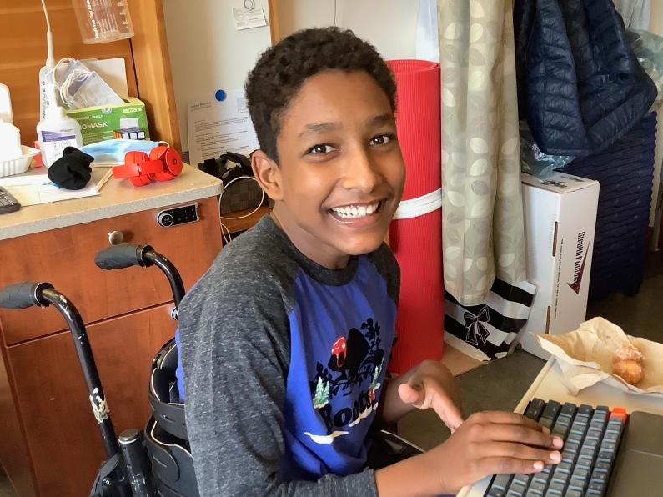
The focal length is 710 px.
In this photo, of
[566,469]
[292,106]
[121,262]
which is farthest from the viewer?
[121,262]

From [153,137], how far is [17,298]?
94cm

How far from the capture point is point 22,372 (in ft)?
4.90

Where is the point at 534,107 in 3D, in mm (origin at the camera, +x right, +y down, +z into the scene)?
(620, -432, 2146)

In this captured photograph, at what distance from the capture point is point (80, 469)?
163cm

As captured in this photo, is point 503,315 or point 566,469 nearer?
point 566,469

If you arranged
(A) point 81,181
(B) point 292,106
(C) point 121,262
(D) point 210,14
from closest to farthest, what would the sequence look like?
(B) point 292,106
(C) point 121,262
(A) point 81,181
(D) point 210,14

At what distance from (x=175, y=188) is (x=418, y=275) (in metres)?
0.88

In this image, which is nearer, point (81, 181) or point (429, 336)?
point (81, 181)

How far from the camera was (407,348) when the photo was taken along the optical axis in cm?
223

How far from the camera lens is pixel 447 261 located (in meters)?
2.15

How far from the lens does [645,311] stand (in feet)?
8.62

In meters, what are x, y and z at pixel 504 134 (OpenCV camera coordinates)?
(0.51, -0.34, 2.08)

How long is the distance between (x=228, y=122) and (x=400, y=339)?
85 cm

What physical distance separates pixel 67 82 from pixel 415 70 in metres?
0.93

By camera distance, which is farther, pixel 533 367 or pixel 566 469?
pixel 533 367

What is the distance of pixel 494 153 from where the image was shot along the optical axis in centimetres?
203

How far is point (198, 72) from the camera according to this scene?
2.05 m

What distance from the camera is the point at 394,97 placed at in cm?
97

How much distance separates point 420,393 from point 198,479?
12.5 inches

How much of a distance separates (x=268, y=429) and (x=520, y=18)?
1695 mm

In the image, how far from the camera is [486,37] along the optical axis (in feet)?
6.20

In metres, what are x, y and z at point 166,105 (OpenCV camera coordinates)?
(-0.42, -0.37, 1.83)
